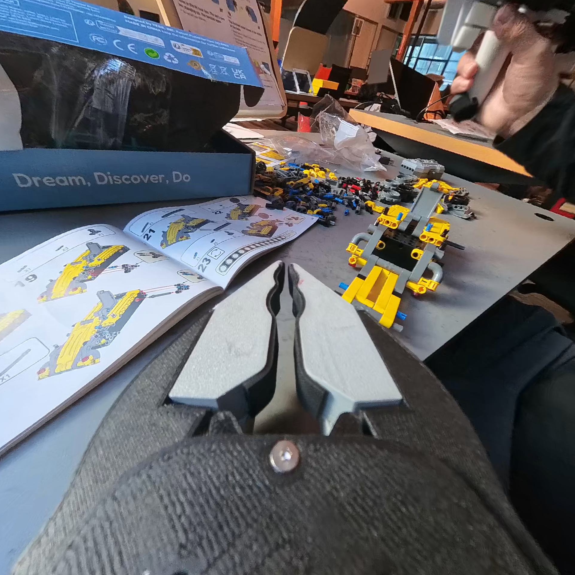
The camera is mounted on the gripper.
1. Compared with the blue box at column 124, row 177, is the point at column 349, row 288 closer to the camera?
Yes.
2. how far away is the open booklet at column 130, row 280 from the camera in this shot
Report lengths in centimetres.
16.9 cm.
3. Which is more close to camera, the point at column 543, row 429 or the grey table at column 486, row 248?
The point at column 543, row 429.
